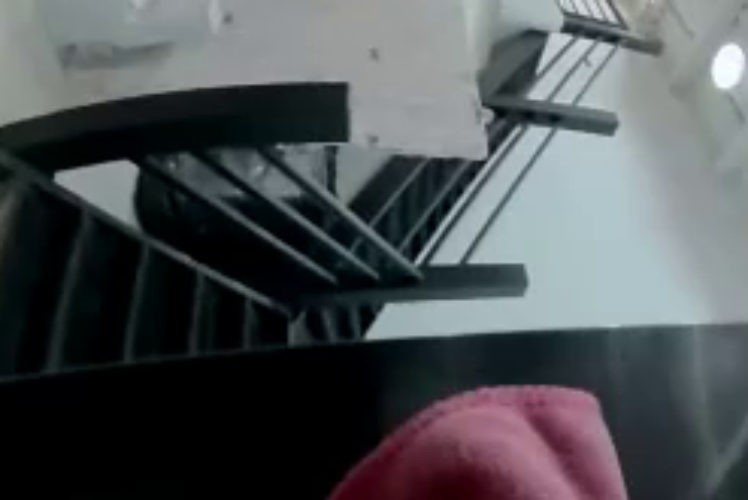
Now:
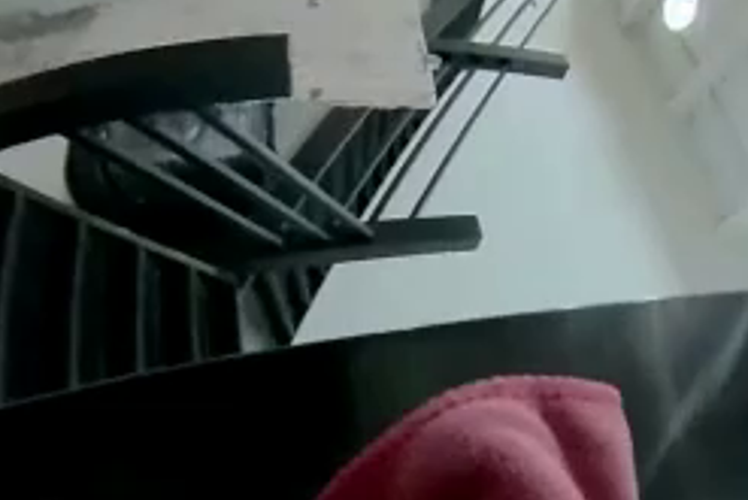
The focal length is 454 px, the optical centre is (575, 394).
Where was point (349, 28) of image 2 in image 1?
[408, 80]
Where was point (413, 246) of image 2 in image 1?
[462, 291]
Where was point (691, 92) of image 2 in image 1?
[738, 150]
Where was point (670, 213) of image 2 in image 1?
[716, 268]
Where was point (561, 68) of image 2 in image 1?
[611, 125]
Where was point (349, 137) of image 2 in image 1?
[406, 185]
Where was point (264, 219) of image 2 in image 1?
[320, 257]
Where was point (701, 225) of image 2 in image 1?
[747, 280]
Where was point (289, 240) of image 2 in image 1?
[342, 279]
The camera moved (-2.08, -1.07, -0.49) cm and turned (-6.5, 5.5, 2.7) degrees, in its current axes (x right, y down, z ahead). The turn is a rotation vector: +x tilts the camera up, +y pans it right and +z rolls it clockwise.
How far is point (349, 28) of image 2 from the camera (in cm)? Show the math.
Same point in image 1: (408, 80)
Lens distortion: too large to triangulate
Depth by eye: about 136.0 cm
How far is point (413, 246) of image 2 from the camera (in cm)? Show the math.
Same point in image 1: (462, 291)
Lens distortion: too large to triangulate
Depth by eye: about 224.3 cm
